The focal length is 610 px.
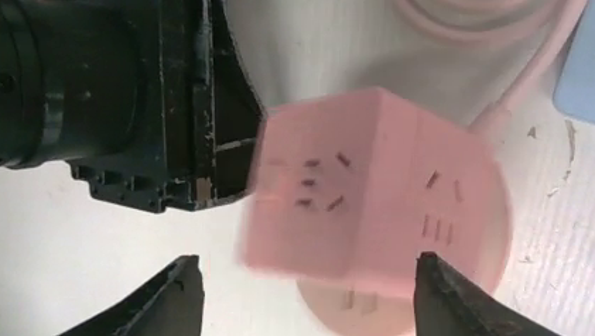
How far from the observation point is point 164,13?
0.214 m

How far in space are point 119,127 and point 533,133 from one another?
0.174 m

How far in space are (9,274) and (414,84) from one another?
0.319 meters

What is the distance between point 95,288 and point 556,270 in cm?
28.3

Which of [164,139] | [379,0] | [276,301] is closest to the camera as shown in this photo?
[164,139]

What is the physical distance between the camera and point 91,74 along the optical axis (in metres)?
0.204

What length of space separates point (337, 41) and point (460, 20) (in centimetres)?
5.8

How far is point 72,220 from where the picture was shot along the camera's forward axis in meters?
0.393

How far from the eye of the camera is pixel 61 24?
7.88 inches

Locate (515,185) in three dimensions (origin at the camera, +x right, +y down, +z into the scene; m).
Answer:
(0.100, 0.008, 0.276)

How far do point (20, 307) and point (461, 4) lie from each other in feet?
1.183

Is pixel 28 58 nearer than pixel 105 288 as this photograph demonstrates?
Yes

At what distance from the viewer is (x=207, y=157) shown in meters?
0.235

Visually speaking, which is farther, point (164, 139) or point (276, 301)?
point (276, 301)

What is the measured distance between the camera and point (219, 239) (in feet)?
1.149

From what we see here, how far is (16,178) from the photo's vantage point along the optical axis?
40.5cm

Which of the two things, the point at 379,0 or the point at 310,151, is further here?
the point at 379,0

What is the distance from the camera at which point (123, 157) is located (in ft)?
0.763

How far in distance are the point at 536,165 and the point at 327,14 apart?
0.119m

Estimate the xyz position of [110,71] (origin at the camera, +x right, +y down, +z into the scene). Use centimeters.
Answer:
(-6.3, -3.3, 21.1)

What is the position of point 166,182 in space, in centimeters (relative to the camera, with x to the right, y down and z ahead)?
(-4.8, 0.6, 22.3)

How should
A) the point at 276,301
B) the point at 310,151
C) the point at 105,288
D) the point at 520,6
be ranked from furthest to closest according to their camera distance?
the point at 105,288, the point at 276,301, the point at 520,6, the point at 310,151

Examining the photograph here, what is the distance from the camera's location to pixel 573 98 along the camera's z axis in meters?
0.234
